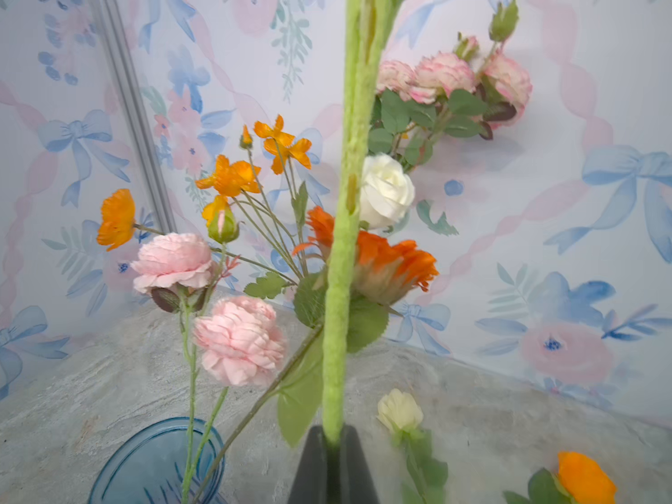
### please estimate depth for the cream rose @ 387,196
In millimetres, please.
about 237 millimetres

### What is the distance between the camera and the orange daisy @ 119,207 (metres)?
about 0.295 metres

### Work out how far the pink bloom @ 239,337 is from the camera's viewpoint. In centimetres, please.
about 22.8 centimetres

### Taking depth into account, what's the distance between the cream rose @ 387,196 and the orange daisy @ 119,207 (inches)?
about 10.1 inches

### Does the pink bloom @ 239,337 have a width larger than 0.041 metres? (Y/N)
Y

